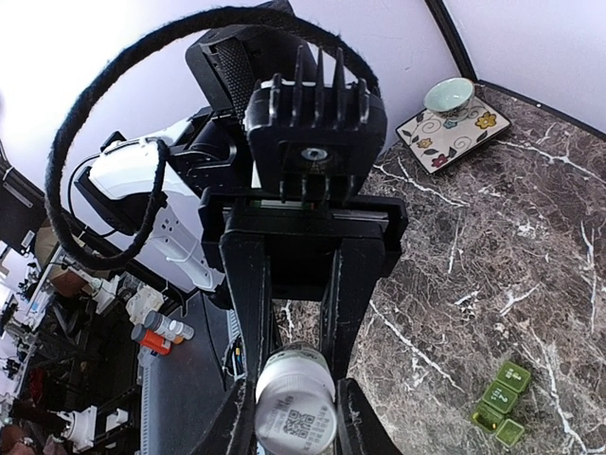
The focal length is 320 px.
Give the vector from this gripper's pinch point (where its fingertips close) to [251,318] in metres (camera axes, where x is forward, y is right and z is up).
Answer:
(0.033, -0.018, 0.015)

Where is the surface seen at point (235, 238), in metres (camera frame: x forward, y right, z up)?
(0.137, -0.025, -0.004)

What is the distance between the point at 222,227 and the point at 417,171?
1.874ft

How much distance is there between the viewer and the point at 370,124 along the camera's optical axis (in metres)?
0.07

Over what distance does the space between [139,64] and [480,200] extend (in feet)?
2.30

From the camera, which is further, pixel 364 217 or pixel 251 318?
pixel 364 217

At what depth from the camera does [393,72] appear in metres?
0.69

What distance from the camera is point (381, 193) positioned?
66.7cm

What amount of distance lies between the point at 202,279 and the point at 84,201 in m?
0.40

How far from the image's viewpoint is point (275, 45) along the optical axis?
0.523 feet

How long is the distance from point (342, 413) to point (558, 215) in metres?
0.50

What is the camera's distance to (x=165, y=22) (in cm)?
51.9

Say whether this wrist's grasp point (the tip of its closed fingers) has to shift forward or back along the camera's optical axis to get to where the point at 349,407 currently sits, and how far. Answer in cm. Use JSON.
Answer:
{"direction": "back", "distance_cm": 1.9}

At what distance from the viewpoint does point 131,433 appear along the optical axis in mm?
691

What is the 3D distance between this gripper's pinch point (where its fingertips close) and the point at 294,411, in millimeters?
11

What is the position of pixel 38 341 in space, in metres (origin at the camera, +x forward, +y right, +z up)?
(2.351, -2.495, -1.105)

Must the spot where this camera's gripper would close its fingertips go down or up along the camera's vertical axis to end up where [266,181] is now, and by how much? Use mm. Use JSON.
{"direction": "up", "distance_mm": 67}

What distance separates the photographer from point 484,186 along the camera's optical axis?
50.7cm

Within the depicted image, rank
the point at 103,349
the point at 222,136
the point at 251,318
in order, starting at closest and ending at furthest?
the point at 251,318 → the point at 222,136 → the point at 103,349

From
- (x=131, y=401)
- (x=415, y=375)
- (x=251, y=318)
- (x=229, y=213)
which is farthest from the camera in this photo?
(x=131, y=401)

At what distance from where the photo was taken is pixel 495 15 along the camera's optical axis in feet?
1.52

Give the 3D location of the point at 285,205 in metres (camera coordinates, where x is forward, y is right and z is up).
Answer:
(0.149, -0.004, 0.011)

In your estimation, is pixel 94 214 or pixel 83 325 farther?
pixel 83 325

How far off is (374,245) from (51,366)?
11.998ft

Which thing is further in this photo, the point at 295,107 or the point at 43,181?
the point at 43,181

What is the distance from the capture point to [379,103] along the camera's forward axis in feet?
0.24

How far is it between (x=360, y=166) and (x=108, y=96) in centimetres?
68.1
